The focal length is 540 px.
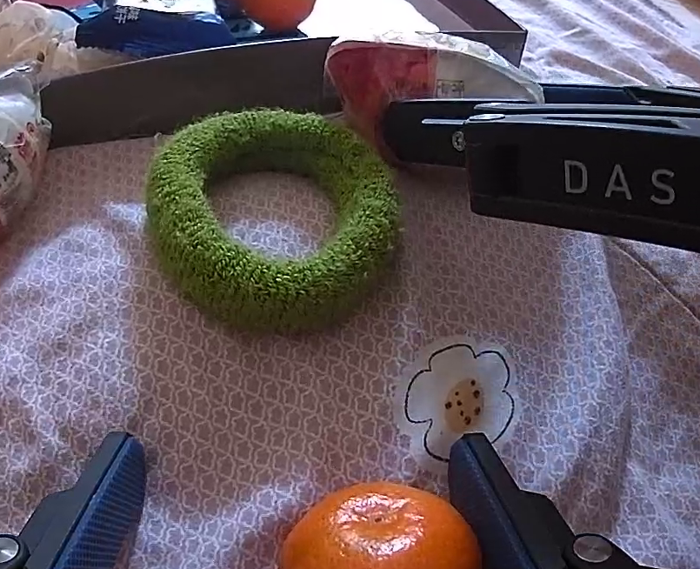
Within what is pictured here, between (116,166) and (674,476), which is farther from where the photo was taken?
(116,166)

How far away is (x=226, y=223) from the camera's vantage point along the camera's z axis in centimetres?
15.3

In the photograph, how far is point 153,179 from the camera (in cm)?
13.6

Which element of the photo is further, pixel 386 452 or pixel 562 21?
pixel 562 21

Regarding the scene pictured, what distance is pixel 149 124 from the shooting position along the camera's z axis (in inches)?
7.25

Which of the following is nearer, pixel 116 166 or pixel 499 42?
pixel 116 166

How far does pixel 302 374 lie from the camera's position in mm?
130

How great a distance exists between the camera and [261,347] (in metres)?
0.132

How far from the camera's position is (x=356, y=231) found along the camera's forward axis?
135 mm

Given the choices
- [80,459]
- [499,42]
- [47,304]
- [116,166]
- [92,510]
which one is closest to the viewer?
[92,510]

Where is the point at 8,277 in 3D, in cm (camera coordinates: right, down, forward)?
(-10.1, -0.3, 13.6)

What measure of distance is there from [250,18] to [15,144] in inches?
6.02

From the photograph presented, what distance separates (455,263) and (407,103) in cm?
4.9

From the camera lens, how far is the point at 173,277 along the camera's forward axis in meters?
0.131

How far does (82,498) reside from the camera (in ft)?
0.270

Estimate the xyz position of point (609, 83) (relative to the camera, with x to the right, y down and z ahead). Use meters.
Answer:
(0.145, -0.111, 0.259)

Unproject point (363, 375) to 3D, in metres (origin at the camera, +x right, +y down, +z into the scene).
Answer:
(0.004, 0.022, 0.132)

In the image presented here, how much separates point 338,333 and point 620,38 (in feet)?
1.059

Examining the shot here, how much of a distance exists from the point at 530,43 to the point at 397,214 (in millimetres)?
205

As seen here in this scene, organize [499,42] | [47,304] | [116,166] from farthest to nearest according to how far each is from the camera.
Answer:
1. [499,42]
2. [116,166]
3. [47,304]

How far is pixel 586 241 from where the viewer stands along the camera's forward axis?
17.1 cm

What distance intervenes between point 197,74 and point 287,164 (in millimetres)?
51

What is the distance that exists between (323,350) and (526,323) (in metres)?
0.059
